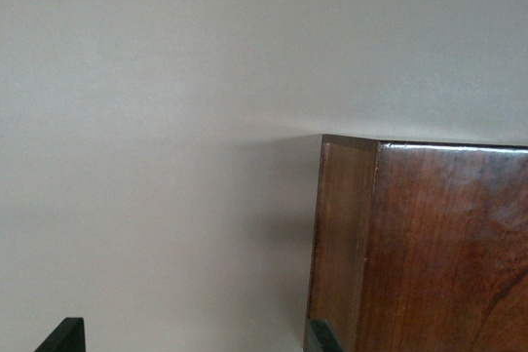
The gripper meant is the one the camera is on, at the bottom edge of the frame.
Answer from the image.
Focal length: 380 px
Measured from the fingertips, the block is 28.4 cm away.
